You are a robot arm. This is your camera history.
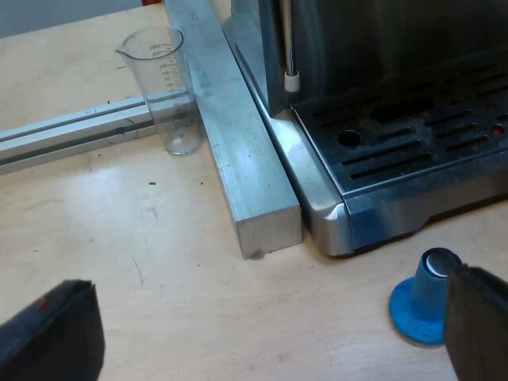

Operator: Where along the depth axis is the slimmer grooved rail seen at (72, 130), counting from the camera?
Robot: 483 millimeters
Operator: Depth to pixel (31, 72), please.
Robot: 612 millimeters
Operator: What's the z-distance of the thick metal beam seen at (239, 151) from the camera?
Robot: 405 millimeters
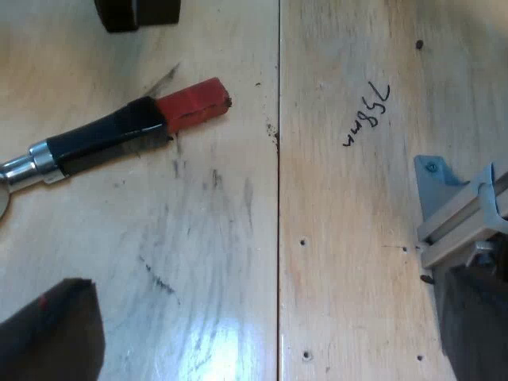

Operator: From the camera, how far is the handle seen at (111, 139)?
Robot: 304 millimeters
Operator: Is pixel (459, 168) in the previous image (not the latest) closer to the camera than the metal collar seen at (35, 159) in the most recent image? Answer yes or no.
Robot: no
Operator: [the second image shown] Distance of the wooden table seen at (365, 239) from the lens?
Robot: 321 millimeters
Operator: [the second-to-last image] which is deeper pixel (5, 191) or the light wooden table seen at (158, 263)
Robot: pixel (5, 191)
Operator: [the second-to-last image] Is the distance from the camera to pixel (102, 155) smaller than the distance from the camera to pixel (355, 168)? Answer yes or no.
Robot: no
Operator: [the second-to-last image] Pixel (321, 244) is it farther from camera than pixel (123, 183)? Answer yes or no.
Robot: no
